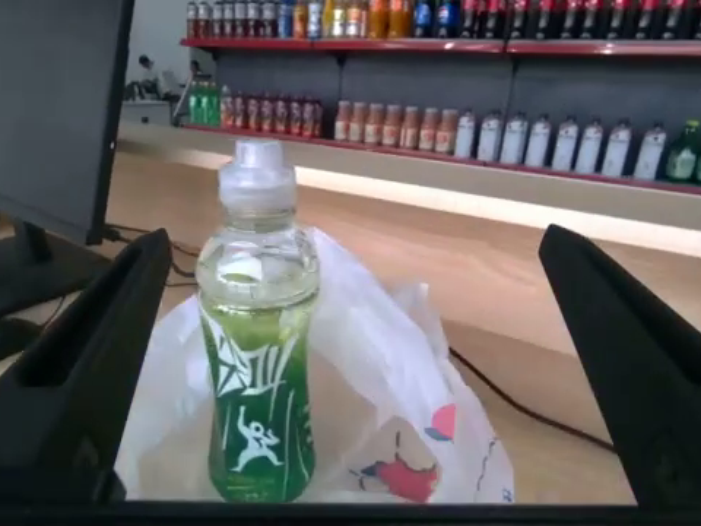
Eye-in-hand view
Q: Going by depth from the camera, is the point at (x=396, y=241) the nearer one relative to the point at (x=197, y=111)?
A: yes
Q: Range to the point at (x=519, y=29) in meters? Digits only.
A: 1.62
Q: Give me the direct distance from the point at (x=197, y=111) to the point at (x=330, y=69). Measure in meters. Digits only.
A: 0.61
Q: Quick one: depth of the point at (x=330, y=69) in meters? Digits only.
A: 2.07
Q: quick check: the point at (x=679, y=329) or the point at (x=282, y=65) closer to cam?
A: point at (x=679, y=329)
